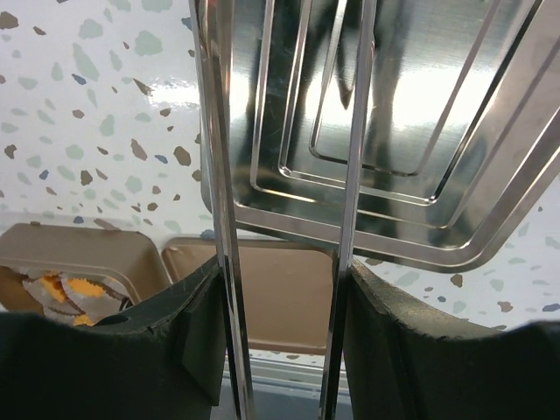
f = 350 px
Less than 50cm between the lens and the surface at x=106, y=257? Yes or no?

Yes.

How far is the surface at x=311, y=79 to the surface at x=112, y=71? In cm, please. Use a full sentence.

Measured in 3D, the distance from the surface at x=311, y=79 to the surface at x=112, y=71 is 15.1cm.

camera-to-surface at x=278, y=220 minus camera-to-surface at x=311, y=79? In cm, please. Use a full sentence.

The surface at x=278, y=220 is more remote from the camera than the surface at x=311, y=79 by 8.1cm.

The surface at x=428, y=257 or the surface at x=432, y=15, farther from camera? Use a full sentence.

Of the surface at x=428, y=257 and the surface at x=432, y=15, the more distant from the viewpoint is the surface at x=428, y=257.

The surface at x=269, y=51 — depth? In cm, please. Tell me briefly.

From the lens, the surface at x=269, y=51 is about 22.9cm away.

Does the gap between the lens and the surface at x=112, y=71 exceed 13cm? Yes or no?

Yes.

